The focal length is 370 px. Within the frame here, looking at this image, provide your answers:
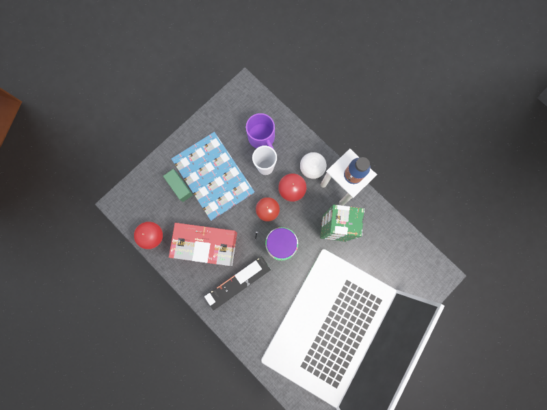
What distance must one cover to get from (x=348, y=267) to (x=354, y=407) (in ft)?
1.12

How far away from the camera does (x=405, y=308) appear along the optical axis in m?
0.92

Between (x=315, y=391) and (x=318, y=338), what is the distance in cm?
13.5

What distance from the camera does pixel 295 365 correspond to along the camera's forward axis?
0.98 meters

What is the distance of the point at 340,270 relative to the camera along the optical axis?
1.02 metres

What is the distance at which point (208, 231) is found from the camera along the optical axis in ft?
3.24

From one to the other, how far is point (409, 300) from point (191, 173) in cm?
68.4

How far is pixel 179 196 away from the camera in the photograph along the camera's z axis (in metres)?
1.02

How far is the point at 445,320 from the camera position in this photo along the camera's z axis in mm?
1656

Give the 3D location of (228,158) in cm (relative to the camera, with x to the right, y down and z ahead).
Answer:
(-13.1, -13.7, 107.4)

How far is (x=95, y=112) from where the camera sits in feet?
5.99

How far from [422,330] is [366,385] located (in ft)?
0.69

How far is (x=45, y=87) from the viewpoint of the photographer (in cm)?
184.7

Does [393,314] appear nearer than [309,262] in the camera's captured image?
Yes

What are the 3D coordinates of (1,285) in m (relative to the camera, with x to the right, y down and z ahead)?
(-1.251, 0.370, 1.692)

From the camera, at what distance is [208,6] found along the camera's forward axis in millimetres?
1914

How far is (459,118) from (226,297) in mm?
1488

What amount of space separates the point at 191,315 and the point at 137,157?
79.7 centimetres

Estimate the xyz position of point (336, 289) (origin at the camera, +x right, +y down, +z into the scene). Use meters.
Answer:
(0.172, 0.232, 1.010)
